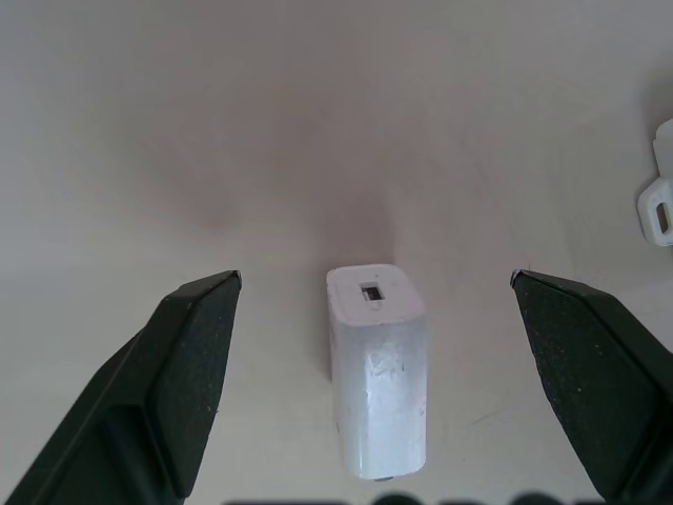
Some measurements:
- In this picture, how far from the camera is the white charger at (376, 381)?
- Around 10.7 cm.
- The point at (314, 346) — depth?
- Close to 13.7 cm.
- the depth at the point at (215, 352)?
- Roughly 8.4 cm from the viewpoint.
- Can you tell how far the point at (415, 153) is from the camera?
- Estimated at 12.3 cm.
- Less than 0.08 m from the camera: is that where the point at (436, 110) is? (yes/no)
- No.
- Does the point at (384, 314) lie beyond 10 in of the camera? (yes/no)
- No.
